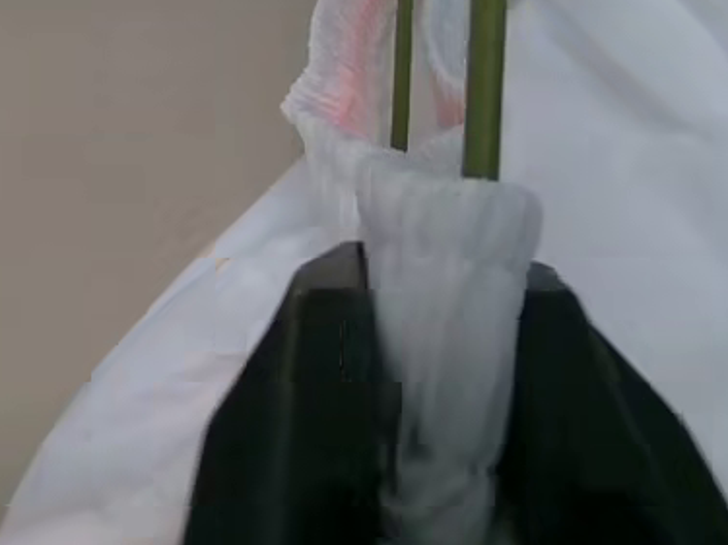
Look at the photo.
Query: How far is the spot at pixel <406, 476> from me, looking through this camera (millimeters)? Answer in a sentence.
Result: Seen from the camera, the spot at pixel <406, 476> lies at a depth of 67 mm.
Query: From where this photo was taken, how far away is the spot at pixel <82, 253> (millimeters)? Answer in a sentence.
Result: The distance between the lens and the spot at pixel <82, 253> is 241 mm.
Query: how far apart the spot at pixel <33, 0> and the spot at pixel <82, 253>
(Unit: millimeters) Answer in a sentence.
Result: The vector from the spot at pixel <33, 0> to the spot at pixel <82, 253> has a length of 130 mm.
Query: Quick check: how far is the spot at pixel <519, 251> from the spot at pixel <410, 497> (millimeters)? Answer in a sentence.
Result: In the real scene, the spot at pixel <519, 251> and the spot at pixel <410, 497> are separated by 24 mm, point to point.
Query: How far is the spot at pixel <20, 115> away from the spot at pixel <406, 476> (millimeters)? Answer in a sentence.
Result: The distance separating the spot at pixel <20, 115> and the spot at pixel <406, 476> is roughly 256 mm.
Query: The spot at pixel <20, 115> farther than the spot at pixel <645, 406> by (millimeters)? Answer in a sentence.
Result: From the camera, the spot at pixel <20, 115> is more distant than the spot at pixel <645, 406> by 210 mm.
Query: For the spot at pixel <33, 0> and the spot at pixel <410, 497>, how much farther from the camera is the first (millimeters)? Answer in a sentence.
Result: In this image, the spot at pixel <33, 0> is behind the spot at pixel <410, 497> by roughly 234 mm.
